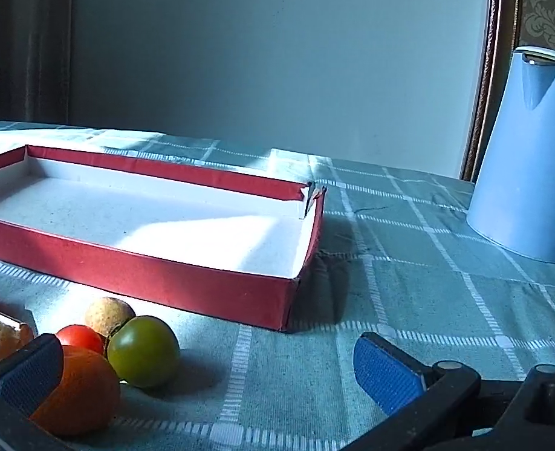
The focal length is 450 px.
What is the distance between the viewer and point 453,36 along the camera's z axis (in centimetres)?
99.8

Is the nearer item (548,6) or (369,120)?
(548,6)

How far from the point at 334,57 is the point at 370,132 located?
0.214 m

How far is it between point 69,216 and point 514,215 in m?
0.459

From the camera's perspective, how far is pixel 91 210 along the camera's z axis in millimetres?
376

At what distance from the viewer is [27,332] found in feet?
0.605

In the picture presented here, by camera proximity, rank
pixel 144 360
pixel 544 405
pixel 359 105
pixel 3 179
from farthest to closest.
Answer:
pixel 359 105, pixel 3 179, pixel 144 360, pixel 544 405

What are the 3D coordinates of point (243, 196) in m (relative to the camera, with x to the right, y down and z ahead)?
(-0.032, -0.027, 0.429)

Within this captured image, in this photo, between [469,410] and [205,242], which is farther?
[205,242]

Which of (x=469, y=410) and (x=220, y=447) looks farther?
(x=220, y=447)

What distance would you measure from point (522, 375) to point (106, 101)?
53.26 inches

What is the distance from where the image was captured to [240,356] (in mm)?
239

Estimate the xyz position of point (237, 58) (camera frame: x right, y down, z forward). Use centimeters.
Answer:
(-9.8, -45.5, 117.5)

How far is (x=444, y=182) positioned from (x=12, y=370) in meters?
0.710

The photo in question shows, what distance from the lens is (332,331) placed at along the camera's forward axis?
271mm

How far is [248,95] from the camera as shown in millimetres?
1201

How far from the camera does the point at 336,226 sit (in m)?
0.436

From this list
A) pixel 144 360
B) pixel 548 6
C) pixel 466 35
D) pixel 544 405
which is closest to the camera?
pixel 544 405

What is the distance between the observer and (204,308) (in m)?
0.263

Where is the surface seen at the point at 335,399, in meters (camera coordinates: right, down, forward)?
(0.030, 0.085, 0.211)

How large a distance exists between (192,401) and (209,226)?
20.7cm

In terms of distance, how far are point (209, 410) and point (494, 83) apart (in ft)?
3.230

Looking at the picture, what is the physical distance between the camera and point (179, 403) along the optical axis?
0.633 feet
